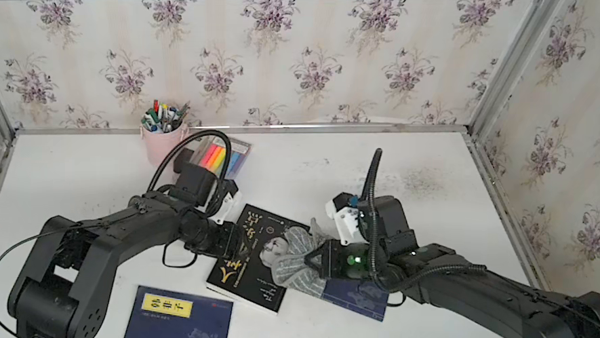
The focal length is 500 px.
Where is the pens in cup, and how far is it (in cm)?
(161, 119), 112.3 cm
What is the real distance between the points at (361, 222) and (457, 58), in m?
0.61
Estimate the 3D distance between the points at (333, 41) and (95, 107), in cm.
59.2
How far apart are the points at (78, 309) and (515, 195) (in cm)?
105.3
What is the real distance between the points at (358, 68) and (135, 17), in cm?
52.7
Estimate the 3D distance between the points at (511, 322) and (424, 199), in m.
0.62
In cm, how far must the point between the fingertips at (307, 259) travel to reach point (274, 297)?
9.8
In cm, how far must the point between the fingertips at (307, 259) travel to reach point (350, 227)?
11.1
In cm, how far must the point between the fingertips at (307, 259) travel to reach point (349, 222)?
11.5
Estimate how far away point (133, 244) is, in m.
0.63
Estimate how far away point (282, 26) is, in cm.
108.9
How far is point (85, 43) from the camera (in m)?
1.10
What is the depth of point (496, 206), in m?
1.12
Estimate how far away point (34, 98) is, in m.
1.20
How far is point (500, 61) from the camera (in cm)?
113.3
